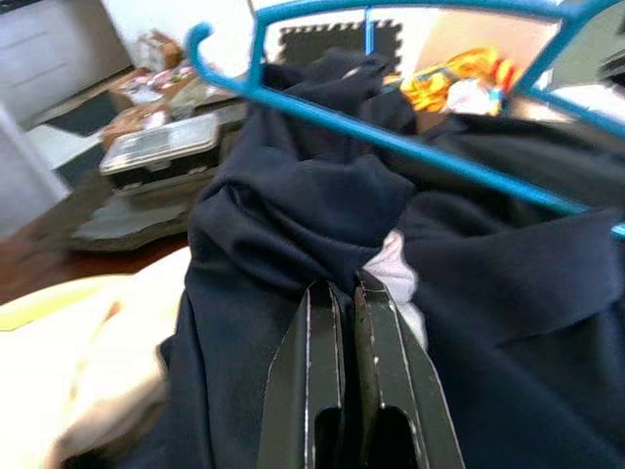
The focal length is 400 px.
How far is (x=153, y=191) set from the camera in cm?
52.5

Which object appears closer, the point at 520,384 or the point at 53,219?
the point at 520,384

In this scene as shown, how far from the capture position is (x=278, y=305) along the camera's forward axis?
0.108 metres

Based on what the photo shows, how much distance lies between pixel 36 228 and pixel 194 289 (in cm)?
56.0

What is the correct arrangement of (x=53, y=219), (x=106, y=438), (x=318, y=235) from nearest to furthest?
(x=318, y=235) → (x=106, y=438) → (x=53, y=219)

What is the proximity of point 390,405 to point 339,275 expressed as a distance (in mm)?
36

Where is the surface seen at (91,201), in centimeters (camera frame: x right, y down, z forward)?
(-30.5, -4.0, 53.1)

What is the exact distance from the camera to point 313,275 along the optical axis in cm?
9.6

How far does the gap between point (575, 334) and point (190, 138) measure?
48.6 centimetres

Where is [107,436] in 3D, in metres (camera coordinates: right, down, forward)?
(-0.074, 0.072, 0.138)

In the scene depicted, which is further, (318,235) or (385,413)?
(318,235)

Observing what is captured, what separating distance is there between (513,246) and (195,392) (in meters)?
0.106

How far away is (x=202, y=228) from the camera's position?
0.113 metres

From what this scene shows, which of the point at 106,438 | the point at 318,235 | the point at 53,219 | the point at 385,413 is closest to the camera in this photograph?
the point at 385,413

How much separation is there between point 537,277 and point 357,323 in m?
0.073

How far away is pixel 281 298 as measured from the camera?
0.355 feet

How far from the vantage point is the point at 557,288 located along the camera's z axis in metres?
0.121

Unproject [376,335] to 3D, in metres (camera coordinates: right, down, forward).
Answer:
(0.011, 0.020, 0.075)

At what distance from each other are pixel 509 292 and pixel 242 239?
8.5 centimetres

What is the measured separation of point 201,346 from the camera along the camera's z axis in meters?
0.115

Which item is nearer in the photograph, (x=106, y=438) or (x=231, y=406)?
(x=231, y=406)

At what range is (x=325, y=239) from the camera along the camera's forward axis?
9.5 centimetres

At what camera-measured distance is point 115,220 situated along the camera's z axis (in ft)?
1.580
